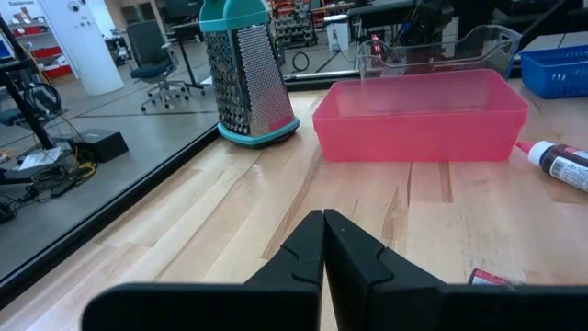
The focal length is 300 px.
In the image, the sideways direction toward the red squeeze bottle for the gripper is right.
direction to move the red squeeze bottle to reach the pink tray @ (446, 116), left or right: left
